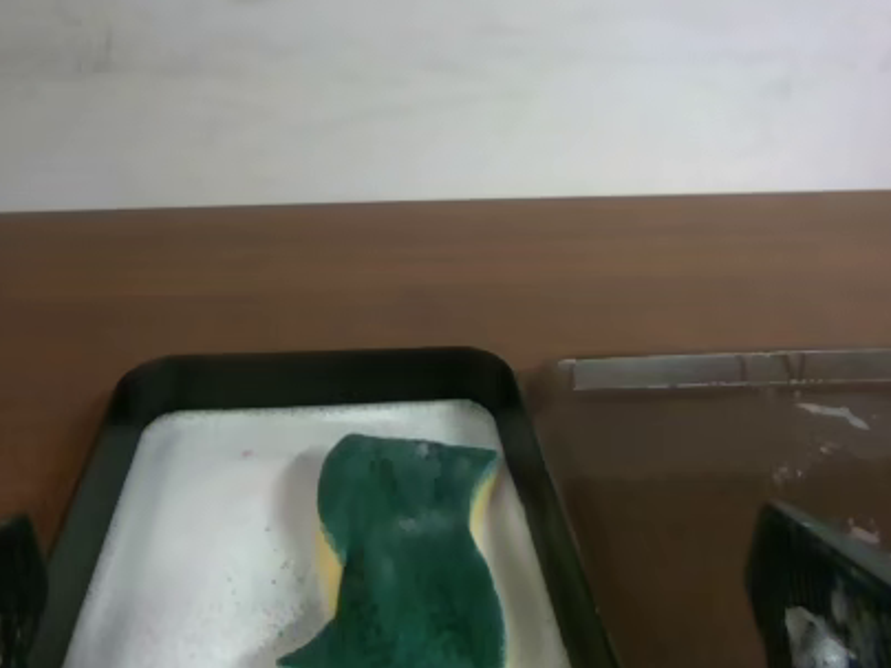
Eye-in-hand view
left-right and up-down from the gripper's centerline to the green-and-yellow foam sponge at (411, 636): right: 4 millimeters, down: 130 millimeters
gripper tip distance to the brown tray at (686, 437): 312 millimeters
the green-and-yellow foam sponge at (411, 636) distance along gripper axis: 89 millimeters
